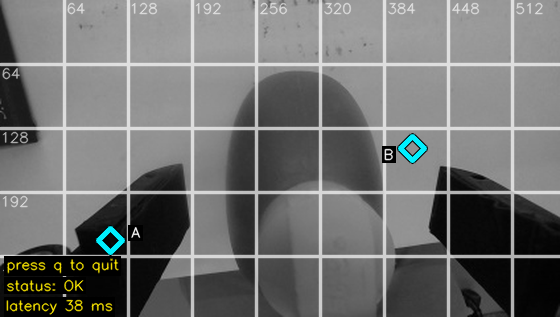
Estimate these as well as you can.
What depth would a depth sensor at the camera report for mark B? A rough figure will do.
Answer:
roughly 258 millimetres
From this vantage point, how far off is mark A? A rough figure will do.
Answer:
roughly 61 millimetres
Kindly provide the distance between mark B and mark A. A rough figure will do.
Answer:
roughly 253 millimetres
